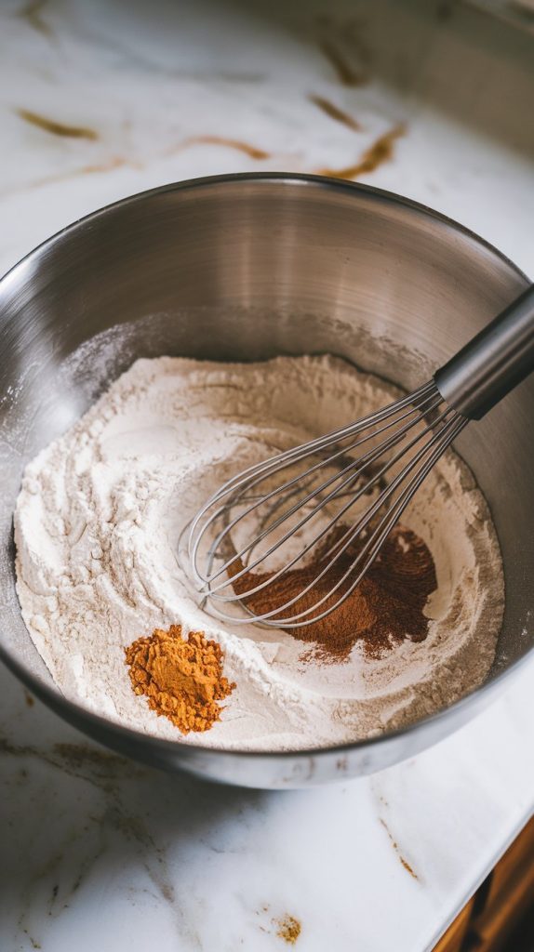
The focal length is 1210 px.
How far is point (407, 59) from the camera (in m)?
0.671
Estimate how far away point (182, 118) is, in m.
0.644
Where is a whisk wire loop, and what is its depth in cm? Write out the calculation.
Position in the image: (318, 506)
Edges: (207, 599), (451, 408)
Size in the image = √((451 − 207)² + (599 − 408)²) = 310 px
Physical size ≈ 13.1 cm
Depth = focal length × physical size ÷ size in the image = 1210 × 13.1 ÷ 310 = 51.1 cm
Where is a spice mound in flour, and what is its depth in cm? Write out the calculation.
Position in the image: (364, 605)
Edges: (247, 607), (436, 587)
Size in the image = √((436 − 247)² + (607 − 587)²) = 190 px
Physical size ≈ 7.8 cm
Depth = focal length × physical size ÷ size in the image = 1210 × 7.8 ÷ 190 = 49.7 cm
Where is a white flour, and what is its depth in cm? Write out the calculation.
Position in the image: (145, 586)
Edges: (23, 482), (491, 646)
Size in the image = √((491 − 23)² + (646 − 482)²) = 496 px
Physical size ≈ 20.5 cm
Depth = focal length × physical size ÷ size in the image = 1210 × 20.5 ÷ 496 = 50.0 cm
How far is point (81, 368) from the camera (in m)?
0.539
